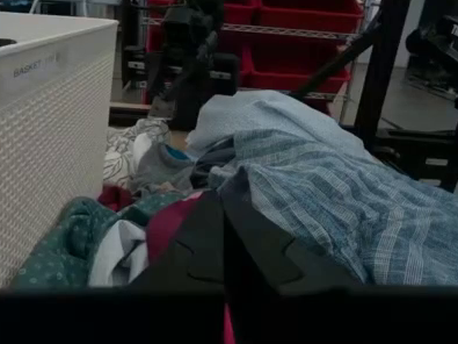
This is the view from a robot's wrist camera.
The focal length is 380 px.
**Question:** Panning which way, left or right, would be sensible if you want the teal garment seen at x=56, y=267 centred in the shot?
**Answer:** Left

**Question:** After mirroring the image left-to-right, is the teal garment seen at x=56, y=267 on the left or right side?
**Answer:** Right

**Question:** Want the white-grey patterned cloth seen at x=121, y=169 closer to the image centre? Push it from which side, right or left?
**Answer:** Left

